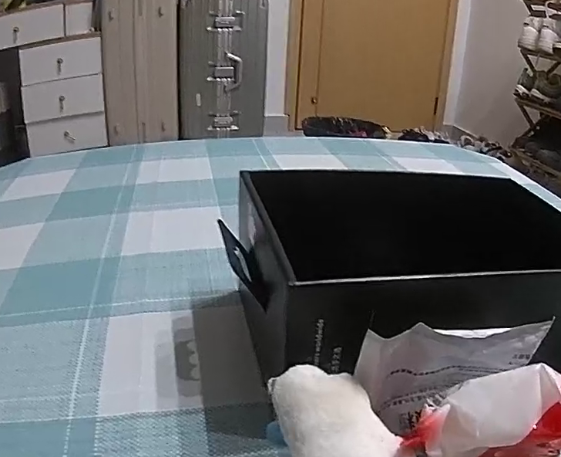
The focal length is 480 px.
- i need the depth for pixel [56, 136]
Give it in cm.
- 179.0 cm
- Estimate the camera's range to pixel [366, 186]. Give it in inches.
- 10.5 in
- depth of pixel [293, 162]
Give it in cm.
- 52.0 cm
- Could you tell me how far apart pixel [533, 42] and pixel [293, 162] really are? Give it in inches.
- 59.2 in
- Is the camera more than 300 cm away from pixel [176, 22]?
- no
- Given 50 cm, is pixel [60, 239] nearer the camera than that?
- yes
